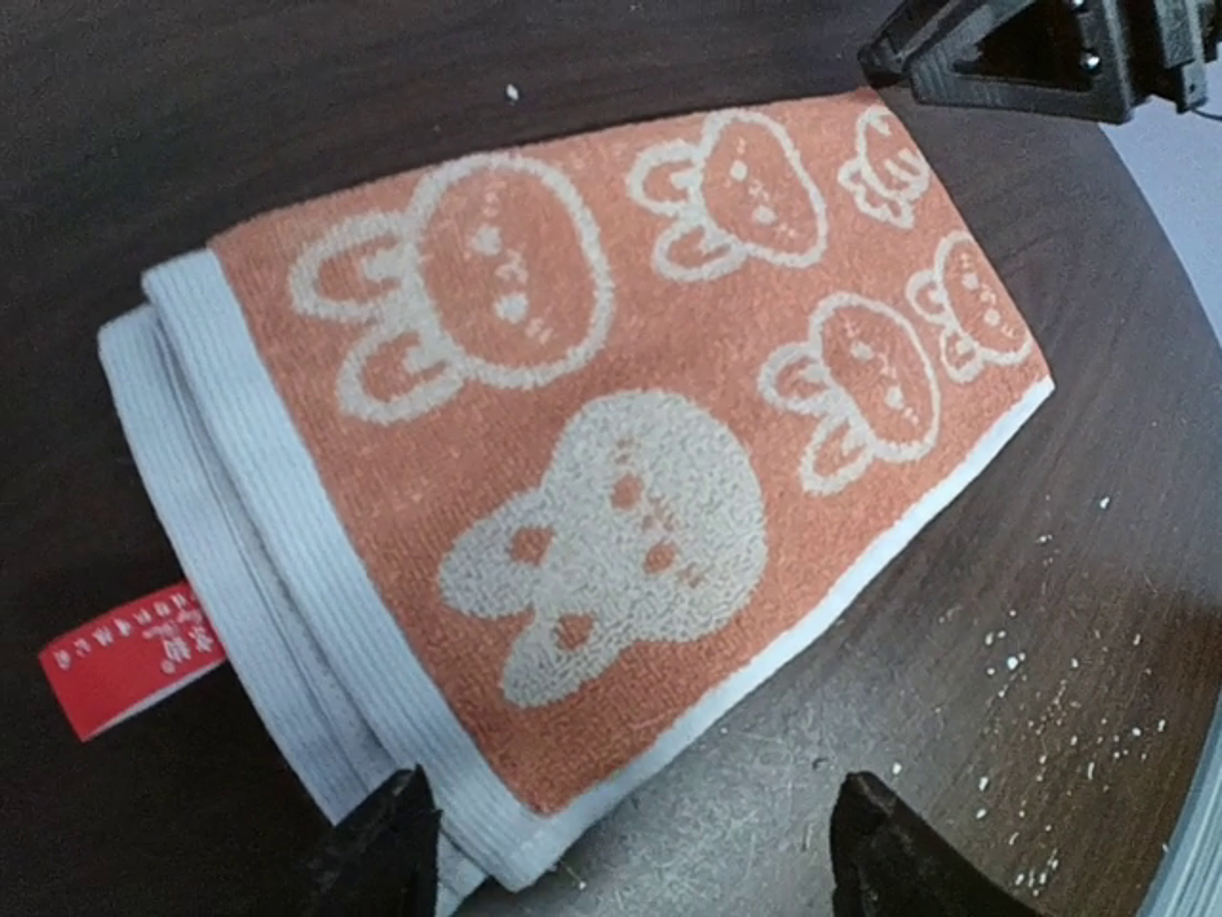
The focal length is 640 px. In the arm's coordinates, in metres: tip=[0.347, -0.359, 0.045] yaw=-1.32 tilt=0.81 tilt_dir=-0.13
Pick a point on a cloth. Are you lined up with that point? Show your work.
Cloth: pixel (524, 444)
Spot straight below the gripper: (601, 794)
Error right in the picture: about -0.019 m
Error up in the picture: about 0.064 m
Picture right, in the arm's axes = (cos(yaw), sin(yaw)) = (cos(-1.32), sin(-1.32)) = (0.248, -0.969)
Picture up, in the arm's axes = (-sin(yaw), cos(yaw)) = (0.969, 0.248)
Move = error right * picture right + error up * picture up = -0.019 * (0.248, -0.969) + 0.064 * (0.969, 0.248) = (0.057, 0.034) m
New position = tip + move = (0.347, -0.359) + (0.057, 0.034) = (0.404, -0.325) m
Length of the move = sqrt(0.057^2 + 0.034^2) = 0.066 m
Lined up (within 0.02 m)? 0.066 >= 0.02, so no
